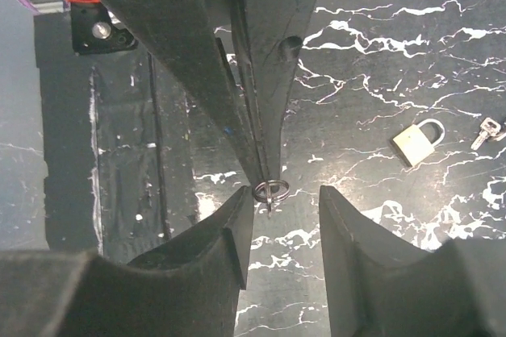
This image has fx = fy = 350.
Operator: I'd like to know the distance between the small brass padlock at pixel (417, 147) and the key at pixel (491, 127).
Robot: 3.6 inches
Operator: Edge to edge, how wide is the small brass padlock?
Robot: 1.4 inches
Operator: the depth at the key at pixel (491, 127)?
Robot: 15.3 inches
